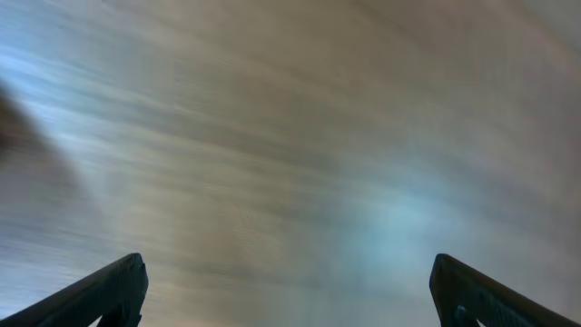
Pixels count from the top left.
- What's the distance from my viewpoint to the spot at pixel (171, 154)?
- Approximately 7.7 inches
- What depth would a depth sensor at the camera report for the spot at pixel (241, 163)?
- Approximately 8.4 inches
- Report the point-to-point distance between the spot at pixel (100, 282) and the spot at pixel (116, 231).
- Approximately 5.1 inches
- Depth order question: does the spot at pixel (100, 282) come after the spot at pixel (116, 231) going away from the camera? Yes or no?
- No
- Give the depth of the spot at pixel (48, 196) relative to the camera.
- Approximately 6.8 inches
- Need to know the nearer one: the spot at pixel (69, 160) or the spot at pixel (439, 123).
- The spot at pixel (69, 160)
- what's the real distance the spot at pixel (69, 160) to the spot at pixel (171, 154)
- Approximately 2.3 inches
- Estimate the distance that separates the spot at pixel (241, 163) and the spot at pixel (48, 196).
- Approximately 4.6 inches
